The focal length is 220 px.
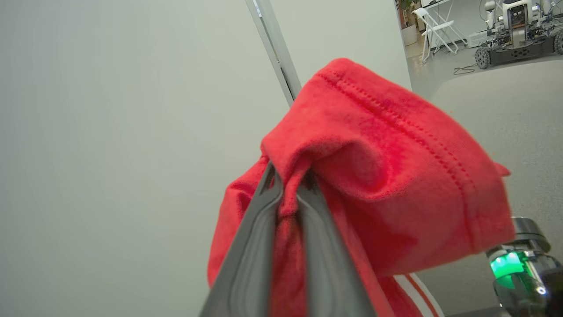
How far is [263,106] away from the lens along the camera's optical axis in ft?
2.084

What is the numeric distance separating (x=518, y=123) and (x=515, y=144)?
11.3 cm

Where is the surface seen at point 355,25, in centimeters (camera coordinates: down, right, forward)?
(-55.7, 32.7, 93.3)

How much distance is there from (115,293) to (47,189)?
0.239m

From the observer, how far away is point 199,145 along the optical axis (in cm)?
51.2

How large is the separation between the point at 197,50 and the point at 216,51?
0.162ft

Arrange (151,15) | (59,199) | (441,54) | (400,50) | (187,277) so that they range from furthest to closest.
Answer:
(441,54) → (400,50) → (187,277) → (151,15) → (59,199)

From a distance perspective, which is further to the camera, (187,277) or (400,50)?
(400,50)

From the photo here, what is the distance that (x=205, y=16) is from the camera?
0.502m

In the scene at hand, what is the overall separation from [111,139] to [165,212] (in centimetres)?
18.5

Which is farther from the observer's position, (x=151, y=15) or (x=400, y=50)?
(x=400, y=50)

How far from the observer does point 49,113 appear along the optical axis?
33.3cm

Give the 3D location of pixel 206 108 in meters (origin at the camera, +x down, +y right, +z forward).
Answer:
(-0.104, -0.183, 0.522)

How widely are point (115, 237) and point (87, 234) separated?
0.046 meters

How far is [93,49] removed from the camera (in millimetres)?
367

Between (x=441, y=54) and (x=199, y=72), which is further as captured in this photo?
(x=441, y=54)

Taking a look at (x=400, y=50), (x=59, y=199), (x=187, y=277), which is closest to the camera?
(x=59, y=199)

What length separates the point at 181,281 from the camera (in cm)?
48.9

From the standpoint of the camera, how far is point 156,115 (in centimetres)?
44.8

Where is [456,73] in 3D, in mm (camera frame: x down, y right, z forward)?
(-789, 1769, 2098)

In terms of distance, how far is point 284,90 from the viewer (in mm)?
692

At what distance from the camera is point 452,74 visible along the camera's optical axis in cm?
212.6

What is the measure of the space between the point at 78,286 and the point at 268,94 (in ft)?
1.991
